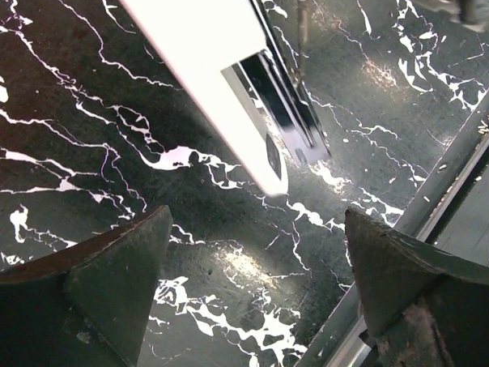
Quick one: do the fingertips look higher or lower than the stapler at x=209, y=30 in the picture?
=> Lower
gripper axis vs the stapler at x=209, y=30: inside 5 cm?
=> No
